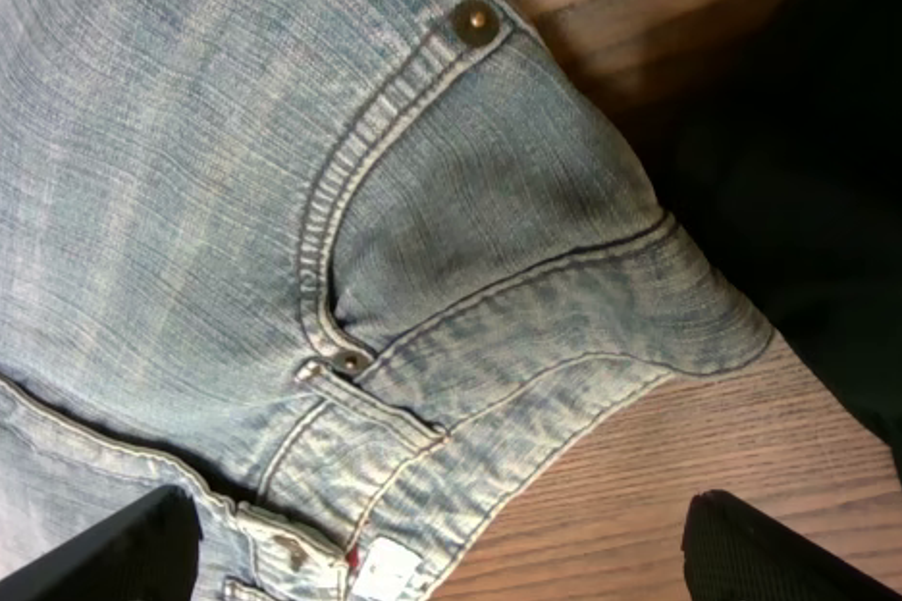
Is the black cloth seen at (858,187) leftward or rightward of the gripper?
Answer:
For the black cloth seen at (858,187), it's right.
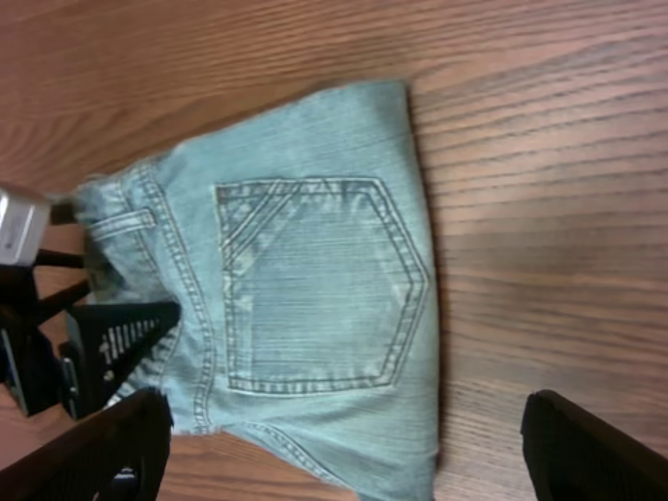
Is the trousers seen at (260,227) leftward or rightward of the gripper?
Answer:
For the trousers seen at (260,227), it's left.
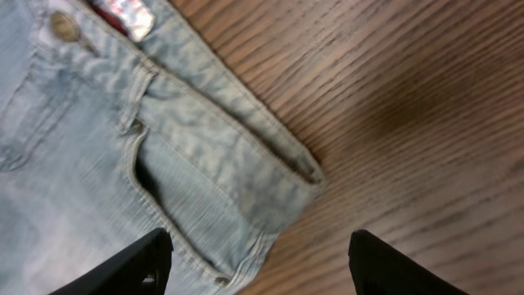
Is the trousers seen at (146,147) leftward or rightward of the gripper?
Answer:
For the trousers seen at (146,147), it's left.
